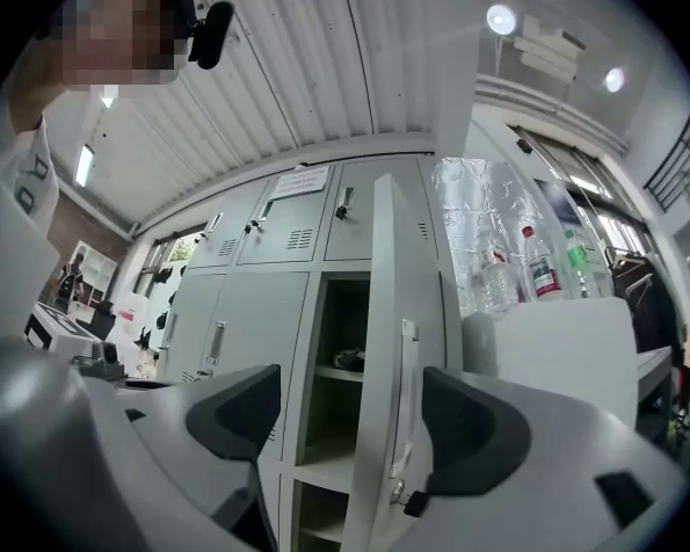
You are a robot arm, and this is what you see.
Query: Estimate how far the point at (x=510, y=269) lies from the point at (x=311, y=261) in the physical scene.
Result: 0.463 meters
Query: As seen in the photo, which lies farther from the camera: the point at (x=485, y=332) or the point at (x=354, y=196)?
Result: the point at (x=354, y=196)
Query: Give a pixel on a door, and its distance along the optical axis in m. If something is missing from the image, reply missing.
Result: (x=391, y=328), 0.092 meters
